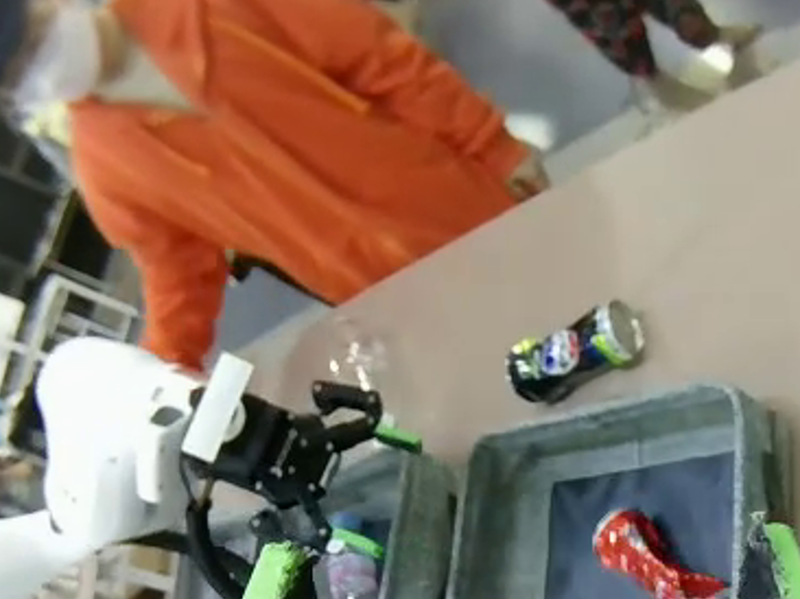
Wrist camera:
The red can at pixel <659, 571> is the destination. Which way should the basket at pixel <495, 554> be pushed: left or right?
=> Right.
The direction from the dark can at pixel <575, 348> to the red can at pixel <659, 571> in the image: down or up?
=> Down.
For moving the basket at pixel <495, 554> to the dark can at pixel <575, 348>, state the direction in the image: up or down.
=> Up.
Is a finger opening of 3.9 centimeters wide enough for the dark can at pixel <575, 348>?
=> No.
